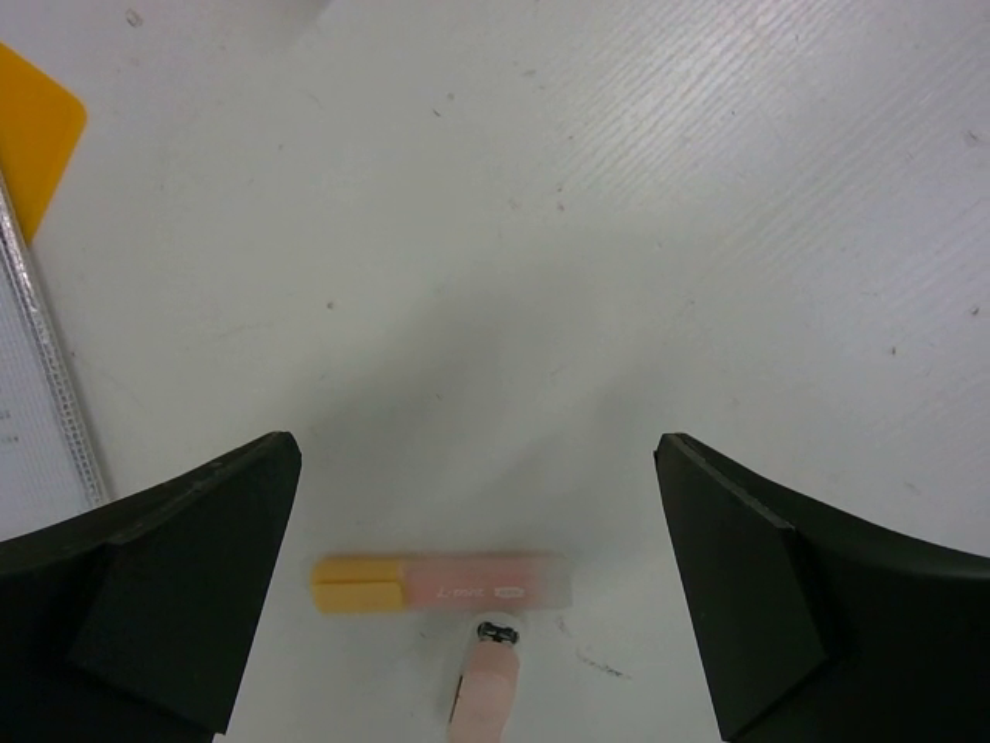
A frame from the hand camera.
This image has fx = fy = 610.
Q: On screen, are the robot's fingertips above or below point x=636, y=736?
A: above
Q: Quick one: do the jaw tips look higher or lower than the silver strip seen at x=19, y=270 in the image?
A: lower
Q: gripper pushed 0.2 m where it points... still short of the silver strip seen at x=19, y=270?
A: no
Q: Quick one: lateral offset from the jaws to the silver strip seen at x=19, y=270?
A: 198 mm to the left
